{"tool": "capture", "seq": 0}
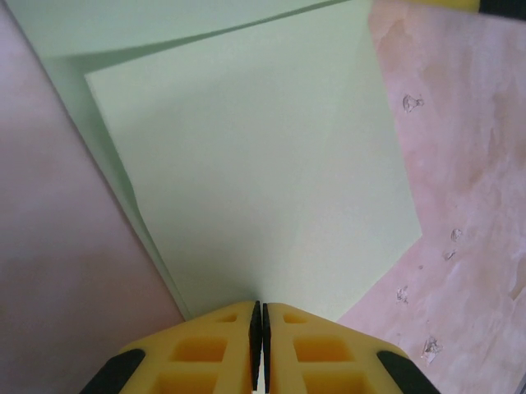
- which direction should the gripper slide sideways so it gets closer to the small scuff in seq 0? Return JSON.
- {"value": "right"}
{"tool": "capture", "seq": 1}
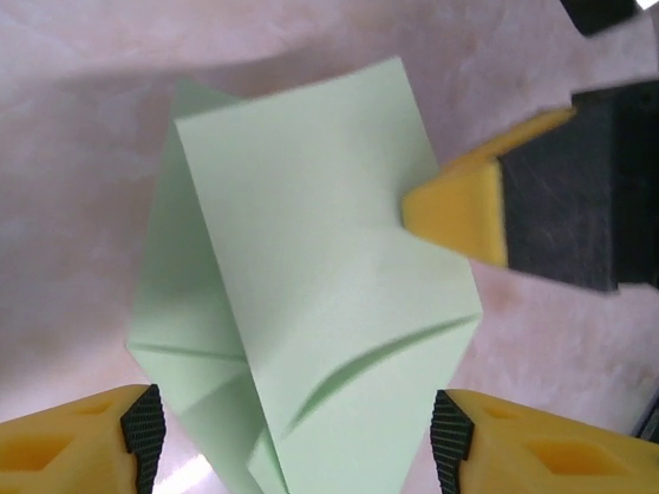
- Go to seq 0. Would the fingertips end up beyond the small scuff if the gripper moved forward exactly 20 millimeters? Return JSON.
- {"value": false}
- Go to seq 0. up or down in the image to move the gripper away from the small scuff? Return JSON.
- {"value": "up"}
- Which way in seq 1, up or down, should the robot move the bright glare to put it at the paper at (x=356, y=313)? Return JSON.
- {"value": "up"}
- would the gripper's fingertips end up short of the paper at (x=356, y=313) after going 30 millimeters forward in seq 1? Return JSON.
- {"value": true}
